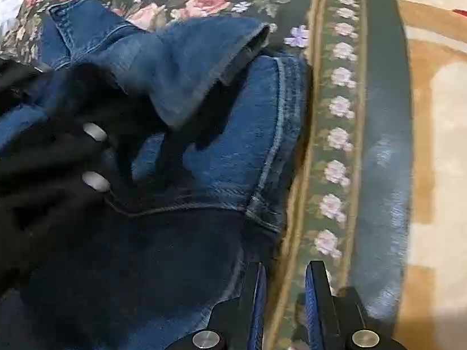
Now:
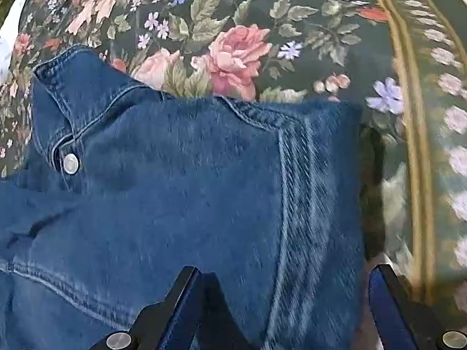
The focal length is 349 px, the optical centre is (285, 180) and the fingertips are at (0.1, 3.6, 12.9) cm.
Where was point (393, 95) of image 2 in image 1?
[302, 35]
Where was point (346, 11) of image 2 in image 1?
out of view
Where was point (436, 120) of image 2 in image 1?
[327, 51]
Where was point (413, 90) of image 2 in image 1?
[316, 32]
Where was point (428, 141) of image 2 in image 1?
[320, 65]
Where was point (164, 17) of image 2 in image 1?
out of view
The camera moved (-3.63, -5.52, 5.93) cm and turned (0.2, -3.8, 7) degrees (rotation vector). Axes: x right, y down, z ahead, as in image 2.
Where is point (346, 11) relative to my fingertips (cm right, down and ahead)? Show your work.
In image 1: out of view, so can't triangulate
Estimated depth ≈ 18.0 cm
Right of the camera ≈ 3.5 cm
Down from the camera ≈ -9.7 cm
From the fingertips = (right, down, depth) − fingertips = (3.5, -9.7, 18.0) − (0.1, 3.6, 12.9) = (3.4, -13.3, 5.1) cm
Between the fingers? no
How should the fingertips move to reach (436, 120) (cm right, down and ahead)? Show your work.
In image 1: (327, 51)
Lens distortion: too large to triangulate
Estimated depth ≈ 14.0 cm
Right of the camera ≈ 6.6 cm
Down from the camera ≈ -2.6 cm
From the fingertips = (right, down, depth) − fingertips = (6.6, -2.6, 14.0) − (0.1, 3.6, 12.9) = (6.5, -6.2, 1.1) cm
Between the fingers? no
